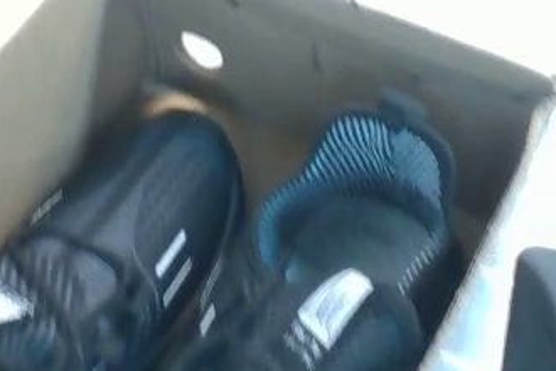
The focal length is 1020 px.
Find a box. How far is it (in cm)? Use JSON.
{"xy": [26, 17], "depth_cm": 43.8}
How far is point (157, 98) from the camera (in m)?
0.555
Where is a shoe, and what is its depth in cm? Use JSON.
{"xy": [36, 339], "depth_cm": 38.8}
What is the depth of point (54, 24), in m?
0.457
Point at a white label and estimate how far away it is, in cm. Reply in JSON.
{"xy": [336, 301], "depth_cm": 38.9}
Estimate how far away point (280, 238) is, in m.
0.433
